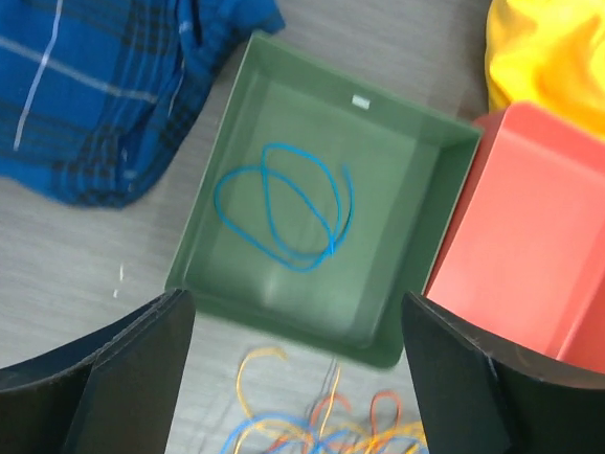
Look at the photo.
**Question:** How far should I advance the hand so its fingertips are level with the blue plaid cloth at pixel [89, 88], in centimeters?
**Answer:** 20.3 cm

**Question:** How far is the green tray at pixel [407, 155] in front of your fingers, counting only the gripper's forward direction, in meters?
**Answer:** 0.215 m

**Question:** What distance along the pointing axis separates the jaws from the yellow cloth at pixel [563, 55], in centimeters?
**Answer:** 21.7 cm

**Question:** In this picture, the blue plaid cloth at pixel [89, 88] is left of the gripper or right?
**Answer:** left

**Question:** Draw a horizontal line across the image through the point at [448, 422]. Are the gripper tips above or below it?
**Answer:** above

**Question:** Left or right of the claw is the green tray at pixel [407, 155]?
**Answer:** right

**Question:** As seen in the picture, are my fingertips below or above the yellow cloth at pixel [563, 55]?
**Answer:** below

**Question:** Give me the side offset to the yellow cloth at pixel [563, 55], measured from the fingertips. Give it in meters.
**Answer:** 0.194 m to the right

